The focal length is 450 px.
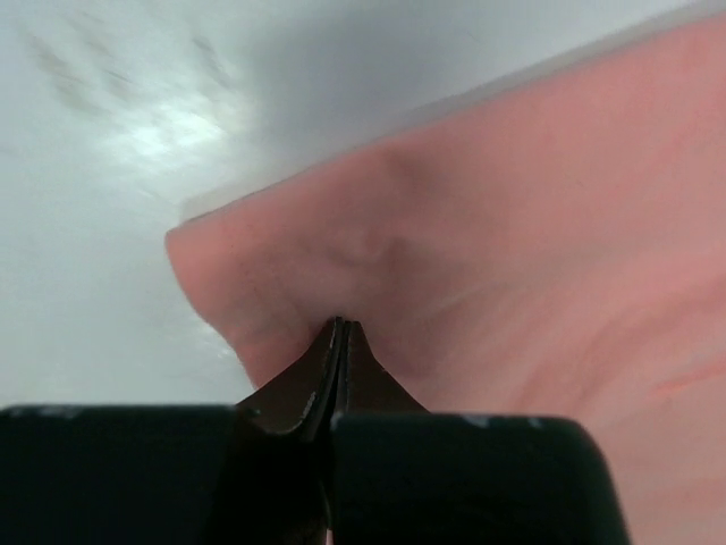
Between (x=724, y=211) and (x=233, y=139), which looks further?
(x=724, y=211)

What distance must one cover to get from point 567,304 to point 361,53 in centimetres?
10.8

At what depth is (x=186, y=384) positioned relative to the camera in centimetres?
15.3

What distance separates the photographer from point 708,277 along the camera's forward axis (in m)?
0.16

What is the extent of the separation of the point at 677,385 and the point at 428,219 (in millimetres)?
128

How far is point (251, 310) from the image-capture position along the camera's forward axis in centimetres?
14.3

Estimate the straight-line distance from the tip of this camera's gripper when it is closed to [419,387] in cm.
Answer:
3.7

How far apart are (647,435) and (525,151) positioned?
0.443 ft

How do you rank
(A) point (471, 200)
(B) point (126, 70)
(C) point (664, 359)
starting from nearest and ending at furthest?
(B) point (126, 70) < (A) point (471, 200) < (C) point (664, 359)

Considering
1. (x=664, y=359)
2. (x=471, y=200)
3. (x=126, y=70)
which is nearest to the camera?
(x=126, y=70)

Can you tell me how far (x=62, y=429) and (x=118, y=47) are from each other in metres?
0.12

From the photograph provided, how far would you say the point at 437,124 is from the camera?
0.431 ft

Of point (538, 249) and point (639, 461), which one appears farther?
point (639, 461)

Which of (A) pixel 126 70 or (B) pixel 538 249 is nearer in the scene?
(A) pixel 126 70

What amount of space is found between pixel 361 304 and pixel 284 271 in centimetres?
2.8

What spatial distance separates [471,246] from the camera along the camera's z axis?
0.475 feet

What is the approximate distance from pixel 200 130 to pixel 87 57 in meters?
0.03

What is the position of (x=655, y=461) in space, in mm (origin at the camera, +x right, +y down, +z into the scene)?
(127, 81, 190)

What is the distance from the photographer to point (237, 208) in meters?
0.13

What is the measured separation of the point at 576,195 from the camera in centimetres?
14.3

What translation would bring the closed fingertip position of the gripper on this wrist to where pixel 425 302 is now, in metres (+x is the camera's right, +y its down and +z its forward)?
(0.028, -0.008, 0.001)

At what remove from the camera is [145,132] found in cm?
12.4

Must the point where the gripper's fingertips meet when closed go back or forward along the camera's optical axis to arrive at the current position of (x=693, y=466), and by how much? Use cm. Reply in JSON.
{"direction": "forward", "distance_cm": 4.4}

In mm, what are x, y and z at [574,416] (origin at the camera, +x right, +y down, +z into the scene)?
(85, 56, 175)

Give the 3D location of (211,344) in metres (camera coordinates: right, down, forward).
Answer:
(-0.050, 0.023, 0.149)

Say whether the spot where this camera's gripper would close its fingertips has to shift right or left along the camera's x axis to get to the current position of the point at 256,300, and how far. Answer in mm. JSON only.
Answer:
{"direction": "left", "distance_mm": 27}

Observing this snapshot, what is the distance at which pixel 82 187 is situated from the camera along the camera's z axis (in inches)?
5.02
